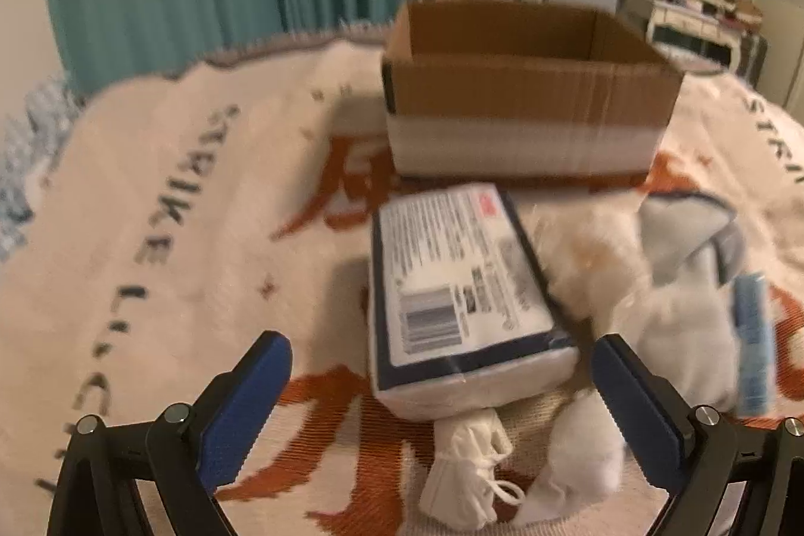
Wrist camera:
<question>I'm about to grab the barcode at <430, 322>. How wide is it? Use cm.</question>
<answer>2.3</answer>
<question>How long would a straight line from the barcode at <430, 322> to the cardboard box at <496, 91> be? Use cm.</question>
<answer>14.8</answer>
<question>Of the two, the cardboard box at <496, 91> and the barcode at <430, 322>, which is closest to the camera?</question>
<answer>barcode</answer>
